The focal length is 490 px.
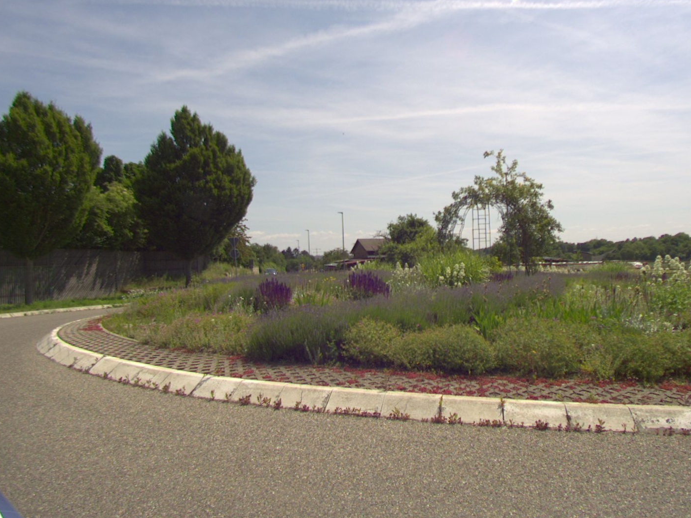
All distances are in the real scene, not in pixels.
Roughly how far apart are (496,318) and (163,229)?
25.9 m

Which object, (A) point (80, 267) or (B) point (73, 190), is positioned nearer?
(B) point (73, 190)

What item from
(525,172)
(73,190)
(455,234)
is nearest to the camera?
(525,172)

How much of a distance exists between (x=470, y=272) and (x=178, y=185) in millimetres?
22462

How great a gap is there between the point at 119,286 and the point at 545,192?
95.1 feet

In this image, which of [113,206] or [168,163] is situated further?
[113,206]

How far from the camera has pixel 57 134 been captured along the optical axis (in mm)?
22634

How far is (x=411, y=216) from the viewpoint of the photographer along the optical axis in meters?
66.7

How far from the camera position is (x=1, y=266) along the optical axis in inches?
1029

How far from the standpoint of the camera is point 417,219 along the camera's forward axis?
66.3 m

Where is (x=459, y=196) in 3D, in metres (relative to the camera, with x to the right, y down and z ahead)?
(3.60, -1.91, 15.26)

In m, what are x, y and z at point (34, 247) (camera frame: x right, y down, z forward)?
(-13.46, -0.49, 22.26)

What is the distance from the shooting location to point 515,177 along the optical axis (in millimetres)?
13516

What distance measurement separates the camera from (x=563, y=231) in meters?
14.4

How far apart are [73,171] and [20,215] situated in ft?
8.79

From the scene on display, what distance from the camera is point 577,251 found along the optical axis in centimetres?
5312

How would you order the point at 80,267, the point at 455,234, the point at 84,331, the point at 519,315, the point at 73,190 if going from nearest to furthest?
the point at 519,315
the point at 84,331
the point at 455,234
the point at 73,190
the point at 80,267

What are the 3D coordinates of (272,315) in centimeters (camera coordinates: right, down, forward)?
(-114, 87, 790)

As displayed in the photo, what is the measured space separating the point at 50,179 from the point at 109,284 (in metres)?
12.6

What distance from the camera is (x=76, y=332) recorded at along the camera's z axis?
29.7 feet

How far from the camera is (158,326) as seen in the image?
380 inches

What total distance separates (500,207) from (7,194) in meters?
19.3

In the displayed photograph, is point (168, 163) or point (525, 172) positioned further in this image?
point (168, 163)
